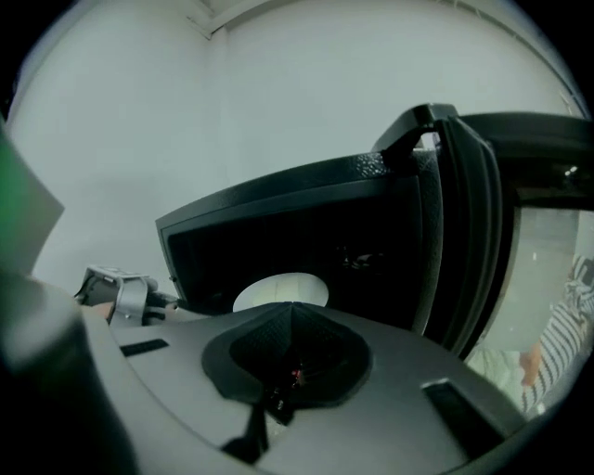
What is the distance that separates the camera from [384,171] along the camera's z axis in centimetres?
8.6

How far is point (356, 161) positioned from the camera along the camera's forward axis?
89 millimetres

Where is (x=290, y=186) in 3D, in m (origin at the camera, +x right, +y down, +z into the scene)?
(-0.005, -0.037, 0.105)

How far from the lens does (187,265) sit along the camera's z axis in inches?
8.16

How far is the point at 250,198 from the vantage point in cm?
11.7

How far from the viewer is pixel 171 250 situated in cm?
18.3

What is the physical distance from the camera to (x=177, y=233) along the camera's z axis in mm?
164

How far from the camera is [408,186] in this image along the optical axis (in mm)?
83

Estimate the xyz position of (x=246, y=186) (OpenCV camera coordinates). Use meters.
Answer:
(-0.044, -0.043, 0.115)

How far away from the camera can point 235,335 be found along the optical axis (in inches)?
2.25

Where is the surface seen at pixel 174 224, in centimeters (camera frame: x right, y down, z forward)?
(-17.3, -1.6, 16.1)

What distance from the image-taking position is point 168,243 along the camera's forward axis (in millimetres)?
180
